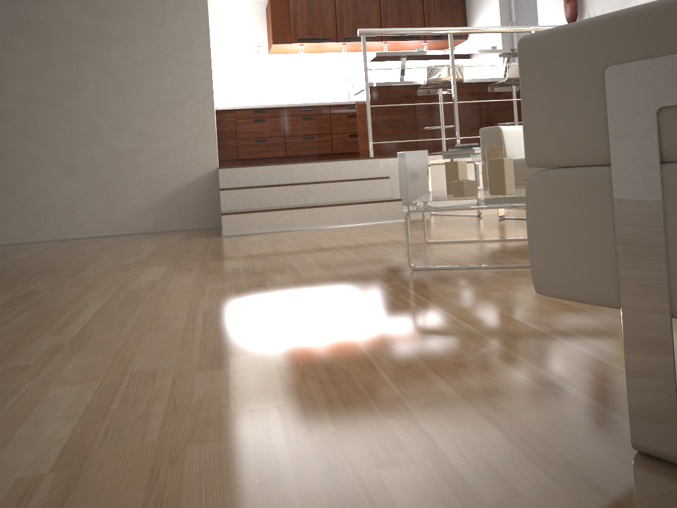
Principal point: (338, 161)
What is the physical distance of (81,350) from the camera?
54.3 inches

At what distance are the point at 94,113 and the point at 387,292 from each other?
3226mm

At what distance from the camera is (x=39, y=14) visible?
13.8 feet

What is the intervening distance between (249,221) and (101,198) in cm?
129

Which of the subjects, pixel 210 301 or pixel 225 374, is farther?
pixel 210 301

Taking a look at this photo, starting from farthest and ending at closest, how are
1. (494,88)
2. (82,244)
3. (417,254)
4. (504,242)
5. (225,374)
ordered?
(494,88), (82,244), (504,242), (417,254), (225,374)

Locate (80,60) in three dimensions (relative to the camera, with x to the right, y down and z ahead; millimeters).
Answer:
(-1892, -738, 4242)

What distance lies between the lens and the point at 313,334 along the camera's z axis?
139 cm

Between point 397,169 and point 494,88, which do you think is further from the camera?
point 494,88

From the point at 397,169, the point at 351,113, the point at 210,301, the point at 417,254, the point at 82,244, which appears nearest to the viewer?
the point at 210,301

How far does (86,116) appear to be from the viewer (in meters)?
4.24

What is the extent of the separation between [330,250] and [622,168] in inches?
83.1

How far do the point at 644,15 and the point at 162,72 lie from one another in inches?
159

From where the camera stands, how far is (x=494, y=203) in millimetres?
2053

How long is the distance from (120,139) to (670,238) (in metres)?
4.12

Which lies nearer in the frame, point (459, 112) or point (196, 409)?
point (196, 409)

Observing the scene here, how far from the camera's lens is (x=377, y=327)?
141 centimetres

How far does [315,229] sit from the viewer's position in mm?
3778

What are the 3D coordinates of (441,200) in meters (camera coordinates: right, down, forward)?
(0.37, 0.14, 2.10)

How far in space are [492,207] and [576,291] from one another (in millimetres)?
1268

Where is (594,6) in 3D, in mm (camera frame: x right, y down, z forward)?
(2372, -1432, 5375)

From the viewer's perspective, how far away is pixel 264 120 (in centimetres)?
746

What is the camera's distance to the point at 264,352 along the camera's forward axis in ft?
4.19
